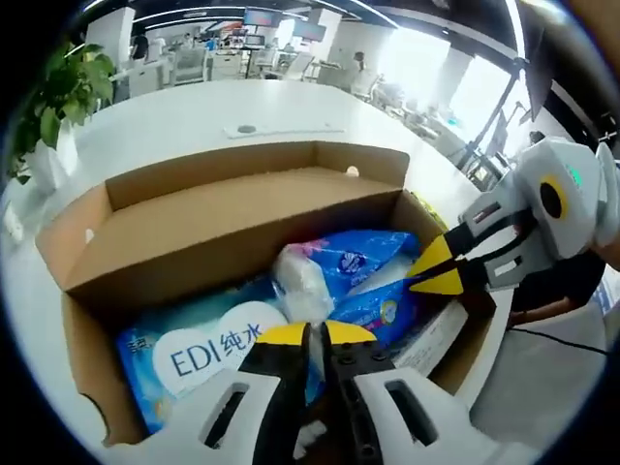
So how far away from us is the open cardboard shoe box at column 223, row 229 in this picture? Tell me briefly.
11.0cm from the camera.

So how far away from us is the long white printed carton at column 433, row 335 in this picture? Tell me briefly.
12.2cm from the camera.

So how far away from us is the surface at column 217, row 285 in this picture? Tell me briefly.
13.3cm from the camera.

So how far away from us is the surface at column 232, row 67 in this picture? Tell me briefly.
189.5cm from the camera.

